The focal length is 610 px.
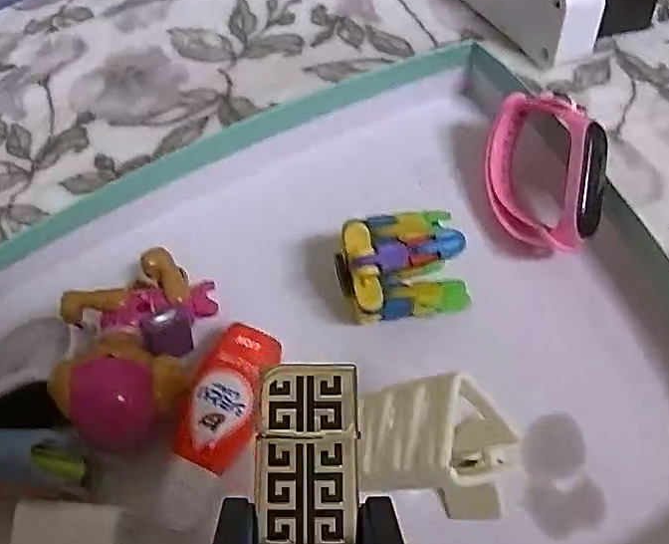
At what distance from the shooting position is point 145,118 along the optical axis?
1.013ft

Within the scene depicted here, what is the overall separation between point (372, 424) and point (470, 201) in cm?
11.7

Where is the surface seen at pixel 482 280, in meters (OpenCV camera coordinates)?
(0.058, 0.002, 0.234)

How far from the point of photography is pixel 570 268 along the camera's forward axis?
0.233 m

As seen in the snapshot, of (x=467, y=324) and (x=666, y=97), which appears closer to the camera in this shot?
(x=467, y=324)

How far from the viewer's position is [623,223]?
21.8 centimetres

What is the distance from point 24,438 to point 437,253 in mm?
153

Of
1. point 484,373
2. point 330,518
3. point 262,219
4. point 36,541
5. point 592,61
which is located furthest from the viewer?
point 592,61

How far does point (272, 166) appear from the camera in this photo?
0.901 feet

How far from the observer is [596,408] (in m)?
0.203

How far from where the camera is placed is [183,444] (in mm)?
194

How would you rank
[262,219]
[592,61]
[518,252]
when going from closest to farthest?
1. [518,252]
2. [262,219]
3. [592,61]

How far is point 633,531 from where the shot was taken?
17.9 centimetres

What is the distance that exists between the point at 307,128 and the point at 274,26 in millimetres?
103

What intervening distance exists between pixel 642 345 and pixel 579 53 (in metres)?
0.157

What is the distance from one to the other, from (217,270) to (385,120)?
0.106m

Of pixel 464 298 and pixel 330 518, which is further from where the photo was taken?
pixel 464 298

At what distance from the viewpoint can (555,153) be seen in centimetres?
24.6

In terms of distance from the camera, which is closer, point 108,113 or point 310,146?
point 310,146

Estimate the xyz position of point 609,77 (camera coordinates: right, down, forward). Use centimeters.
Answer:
(14.5, -10.7, 29.0)

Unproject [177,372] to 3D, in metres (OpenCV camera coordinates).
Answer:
(-0.054, 0.034, 0.204)

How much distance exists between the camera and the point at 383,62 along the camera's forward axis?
0.307 metres

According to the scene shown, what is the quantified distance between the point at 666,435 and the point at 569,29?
0.193 m
